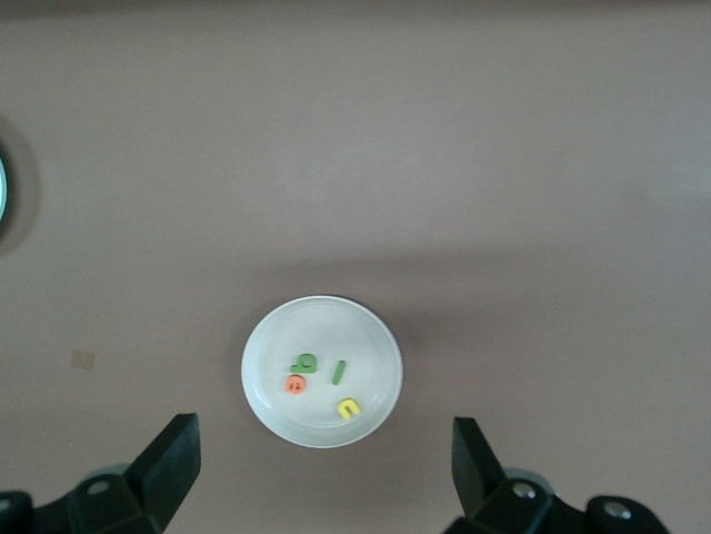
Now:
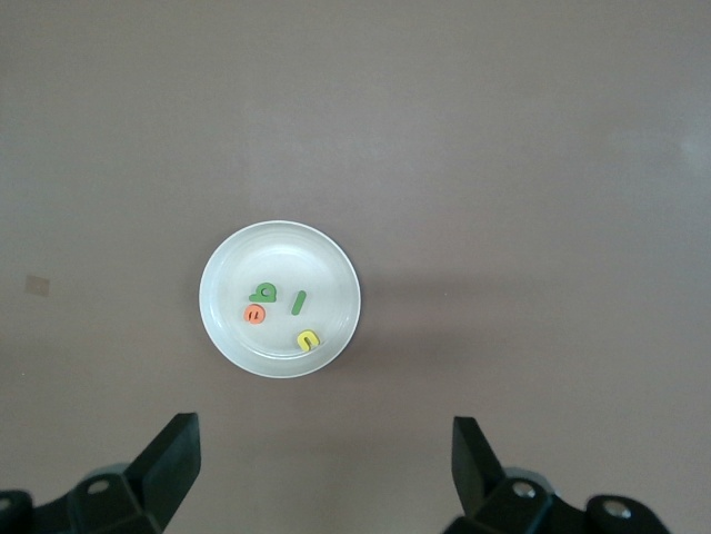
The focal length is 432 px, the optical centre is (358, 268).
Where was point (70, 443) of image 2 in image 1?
hidden
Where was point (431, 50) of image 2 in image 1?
[466, 120]
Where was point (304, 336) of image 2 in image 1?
[346, 405]
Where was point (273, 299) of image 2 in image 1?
[314, 370]
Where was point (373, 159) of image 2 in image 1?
[410, 229]
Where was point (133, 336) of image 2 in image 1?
[176, 407]
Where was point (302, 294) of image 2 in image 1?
[342, 363]
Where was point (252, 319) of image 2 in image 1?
[294, 390]
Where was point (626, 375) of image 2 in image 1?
[671, 436]
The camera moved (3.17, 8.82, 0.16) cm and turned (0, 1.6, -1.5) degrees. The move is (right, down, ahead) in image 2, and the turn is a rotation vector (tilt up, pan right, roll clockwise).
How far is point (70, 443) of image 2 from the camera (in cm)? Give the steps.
In image 1: hidden, so can't triangulate
Depth by eye ≈ 58.0 cm
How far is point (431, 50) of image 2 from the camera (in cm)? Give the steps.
In image 1: (466, 120)
Lens distortion: small
With the camera's turn undone = (466, 120) rotated by (0, -1.6, 1.5) degrees = (457, 124)
Disparity in y = 124 - 50 = 74 px
Pixels from centre = 124 - 268 = -144 px
Depth = (focal length · move down - pixels from centre · move ahead) / disparity = (432 · 8.82 - (-144) · 0.16) / 74 = (3810.24 - (-23.04)) / 74 = 3833.28 / 74 = 51.8 cm
